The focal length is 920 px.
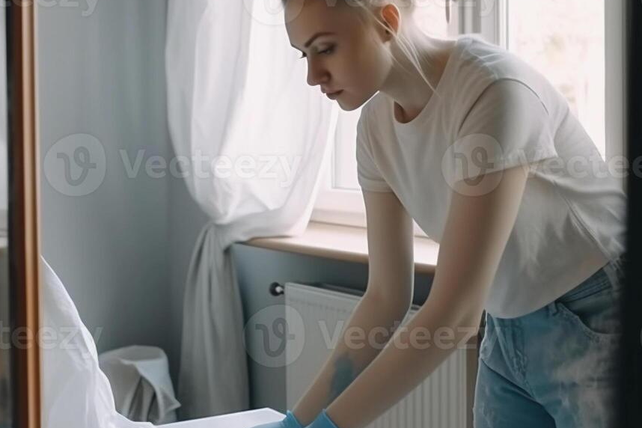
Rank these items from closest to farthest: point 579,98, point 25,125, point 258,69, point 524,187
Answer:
point 25,125 → point 524,187 → point 579,98 → point 258,69

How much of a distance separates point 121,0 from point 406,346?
7.11ft

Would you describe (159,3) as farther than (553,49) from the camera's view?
Yes

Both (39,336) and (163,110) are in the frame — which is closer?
(39,336)

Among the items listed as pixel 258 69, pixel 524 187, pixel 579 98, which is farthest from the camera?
pixel 258 69

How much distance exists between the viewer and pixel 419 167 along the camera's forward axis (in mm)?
1276

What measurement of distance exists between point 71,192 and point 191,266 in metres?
0.45

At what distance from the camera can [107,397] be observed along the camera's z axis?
3.37 ft

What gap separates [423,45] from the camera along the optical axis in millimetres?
1276

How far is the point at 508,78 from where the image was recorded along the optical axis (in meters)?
1.13

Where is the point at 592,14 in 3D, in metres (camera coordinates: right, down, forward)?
(0.60, -0.44, 2.02)

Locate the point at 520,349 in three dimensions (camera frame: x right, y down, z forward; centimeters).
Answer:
(27, 18, 126)

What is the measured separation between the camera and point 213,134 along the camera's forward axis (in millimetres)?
2729

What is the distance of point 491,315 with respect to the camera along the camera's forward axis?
52.1 inches

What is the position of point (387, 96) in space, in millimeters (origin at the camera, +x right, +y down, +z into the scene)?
(96, -168, 1316)

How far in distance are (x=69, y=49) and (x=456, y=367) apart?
5.27 ft

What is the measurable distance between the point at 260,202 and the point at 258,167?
101mm

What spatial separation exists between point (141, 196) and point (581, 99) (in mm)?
1538

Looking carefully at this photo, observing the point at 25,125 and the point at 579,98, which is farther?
the point at 579,98

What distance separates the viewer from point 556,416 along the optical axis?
122 cm

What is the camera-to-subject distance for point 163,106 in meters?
3.01

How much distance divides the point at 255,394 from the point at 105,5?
1.30m

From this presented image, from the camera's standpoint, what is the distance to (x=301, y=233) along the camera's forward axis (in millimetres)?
2632
